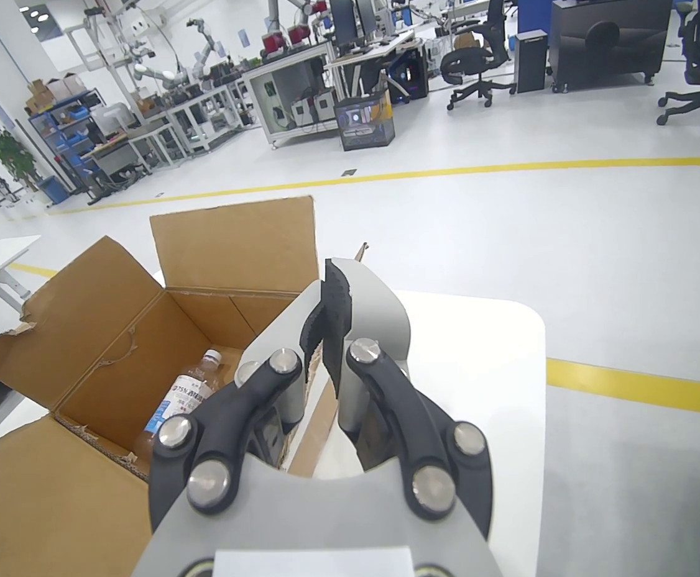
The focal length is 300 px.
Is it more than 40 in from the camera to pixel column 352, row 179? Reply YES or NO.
YES.
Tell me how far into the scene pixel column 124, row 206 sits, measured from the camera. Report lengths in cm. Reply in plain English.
In this image, the depth of pixel column 124, row 206 is roughly 364.8 cm.
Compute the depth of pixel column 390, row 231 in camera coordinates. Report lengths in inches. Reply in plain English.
The z-distance from the camera to pixel column 390, row 231 is 71.9 in.
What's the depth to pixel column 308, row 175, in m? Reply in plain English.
Seen from the camera, pixel column 308, row 175 lies at a depth of 2.778 m.
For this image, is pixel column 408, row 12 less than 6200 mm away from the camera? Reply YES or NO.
YES.
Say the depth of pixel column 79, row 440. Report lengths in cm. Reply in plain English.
Looking through the camera, pixel column 79, row 440 is about 29.0 cm away.
